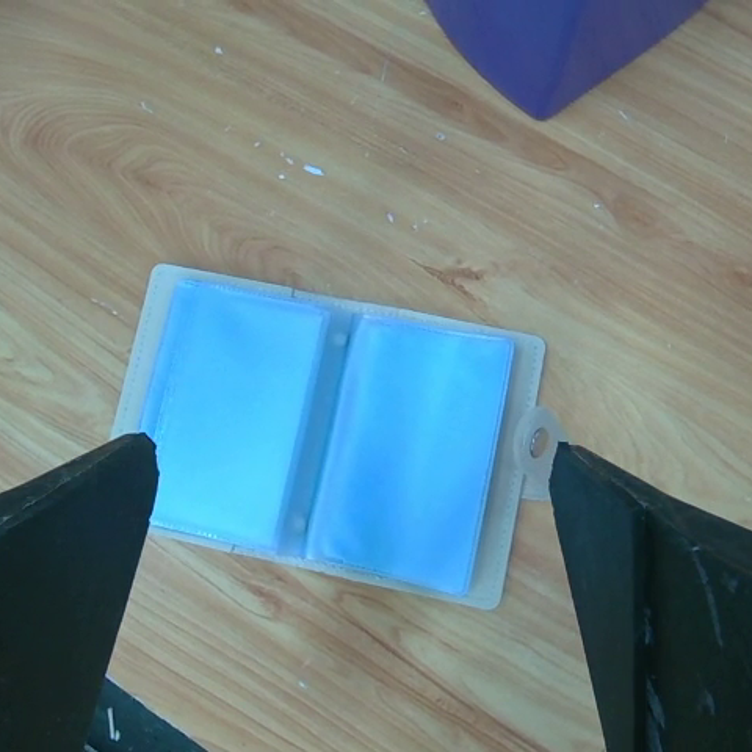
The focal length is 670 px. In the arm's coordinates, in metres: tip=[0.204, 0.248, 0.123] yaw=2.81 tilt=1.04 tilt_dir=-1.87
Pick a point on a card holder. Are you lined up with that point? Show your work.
Card holder: pixel (340, 415)
Going straight down, the gripper lands at: (379, 464)
Gap right in the image ≈ -0.014 m
Gap up in the image ≈ 0.019 m
Image right, in the arm's axes = (cos(yaw), sin(yaw)) = (cos(2.81), sin(2.81)) = (-0.946, 0.326)
Image up, in the arm's axes = (-sin(yaw), cos(yaw)) = (-0.326, -0.946)
Move = gap right × image right + gap up × image up = -0.014 × (-0.946, 0.326) + 0.019 × (-0.326, -0.946) = (0.007, -0.023) m
Target = tip + move = (0.204, 0.248) + (0.007, -0.023) = (0.211, 0.225) m
Length of the move = √(0.007² + (-0.023)²) = 0.024 m
Lined up (within 0.02 m)? 0.024 ≥ 0.02, so no
